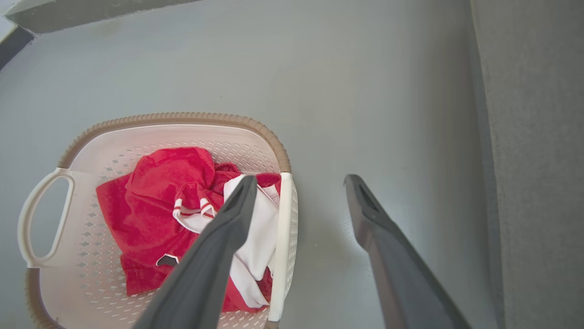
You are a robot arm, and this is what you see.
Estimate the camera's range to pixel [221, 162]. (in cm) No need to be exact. approx. 29 centimetres
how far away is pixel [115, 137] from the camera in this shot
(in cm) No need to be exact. approx. 26 centimetres
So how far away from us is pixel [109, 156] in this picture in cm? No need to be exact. approx. 27 centimetres
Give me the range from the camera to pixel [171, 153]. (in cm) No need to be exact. approx. 27 centimetres
